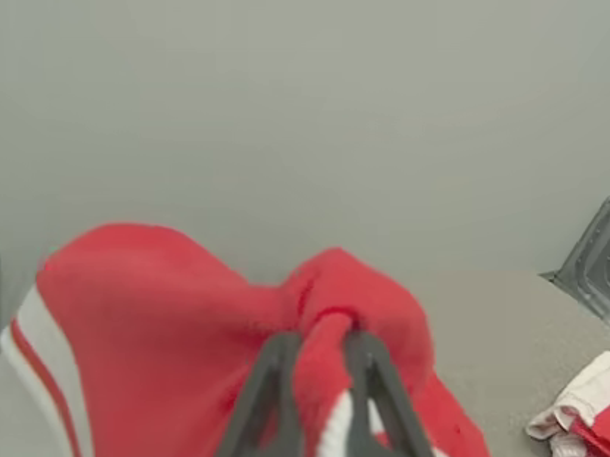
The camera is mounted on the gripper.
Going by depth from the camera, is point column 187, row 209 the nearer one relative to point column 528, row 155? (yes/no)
yes

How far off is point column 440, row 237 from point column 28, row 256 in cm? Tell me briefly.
About 48.7 cm apart.

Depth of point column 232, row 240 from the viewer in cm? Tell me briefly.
72.9 cm, roughly.

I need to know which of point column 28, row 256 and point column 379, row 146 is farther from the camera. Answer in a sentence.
Point column 379, row 146 lies farther out.

